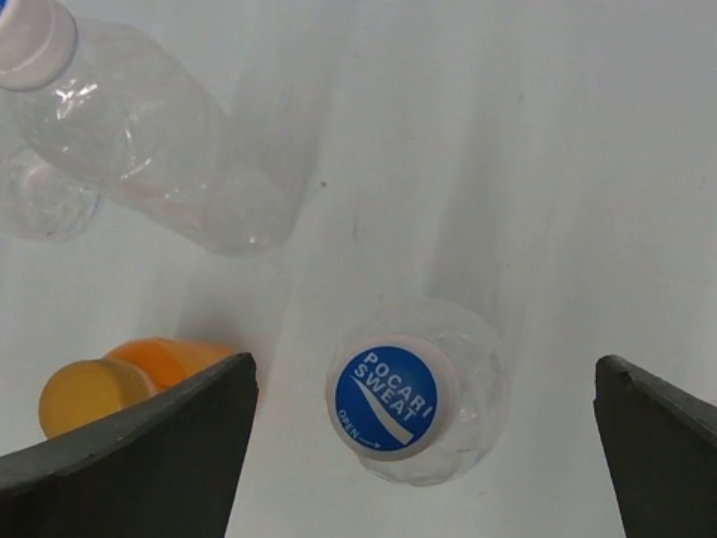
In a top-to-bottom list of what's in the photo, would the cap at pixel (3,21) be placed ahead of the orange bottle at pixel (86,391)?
yes

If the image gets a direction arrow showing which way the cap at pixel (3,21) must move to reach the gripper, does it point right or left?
right

